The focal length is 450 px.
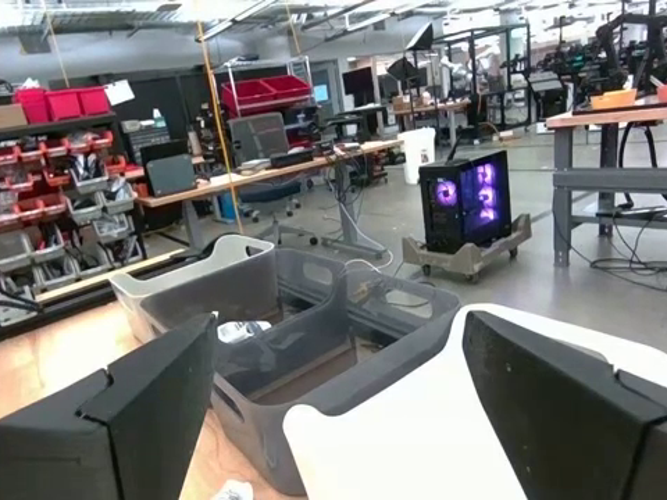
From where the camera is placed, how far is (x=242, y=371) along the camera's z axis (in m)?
0.412

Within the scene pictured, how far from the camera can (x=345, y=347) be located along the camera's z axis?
48.8cm

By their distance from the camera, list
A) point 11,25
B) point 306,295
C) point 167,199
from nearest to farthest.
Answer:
point 306,295 → point 167,199 → point 11,25

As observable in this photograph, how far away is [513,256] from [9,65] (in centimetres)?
377.2

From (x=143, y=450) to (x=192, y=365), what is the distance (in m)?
0.021

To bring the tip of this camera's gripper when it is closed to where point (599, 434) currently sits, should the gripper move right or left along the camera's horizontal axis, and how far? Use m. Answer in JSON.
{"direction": "right", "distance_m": 0.037}

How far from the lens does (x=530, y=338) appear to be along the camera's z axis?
89mm

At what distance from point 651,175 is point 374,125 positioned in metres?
2.353

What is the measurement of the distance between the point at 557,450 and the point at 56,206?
1.960m

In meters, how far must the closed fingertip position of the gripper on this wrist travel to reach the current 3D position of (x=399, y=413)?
0.182

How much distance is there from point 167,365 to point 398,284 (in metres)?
0.372

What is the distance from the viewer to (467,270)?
2314 millimetres

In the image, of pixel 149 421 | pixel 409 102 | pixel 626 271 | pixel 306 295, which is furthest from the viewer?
pixel 409 102

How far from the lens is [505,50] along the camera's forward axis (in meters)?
4.556

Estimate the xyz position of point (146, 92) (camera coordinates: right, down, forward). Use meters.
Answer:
(-1.509, -1.273, 3.503)

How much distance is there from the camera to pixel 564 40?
4425 mm

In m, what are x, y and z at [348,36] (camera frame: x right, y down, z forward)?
(0.136, -2.100, 4.452)

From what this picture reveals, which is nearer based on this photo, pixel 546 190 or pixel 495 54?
pixel 546 190

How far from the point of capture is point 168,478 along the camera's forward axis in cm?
7.5

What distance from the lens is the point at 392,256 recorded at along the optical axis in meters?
2.712

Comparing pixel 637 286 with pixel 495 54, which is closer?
pixel 637 286

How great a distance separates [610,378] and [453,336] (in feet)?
0.876

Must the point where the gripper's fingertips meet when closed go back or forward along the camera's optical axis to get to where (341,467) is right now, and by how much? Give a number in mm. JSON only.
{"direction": "forward", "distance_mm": 132}

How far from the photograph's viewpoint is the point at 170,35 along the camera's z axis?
12.270 ft

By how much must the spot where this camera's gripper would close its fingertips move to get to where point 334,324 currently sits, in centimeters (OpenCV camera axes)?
(-0.1, 5.9, 36.2)

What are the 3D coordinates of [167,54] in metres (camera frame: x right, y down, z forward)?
(-1.424, -1.675, 3.736)

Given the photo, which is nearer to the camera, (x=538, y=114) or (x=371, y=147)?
(x=371, y=147)
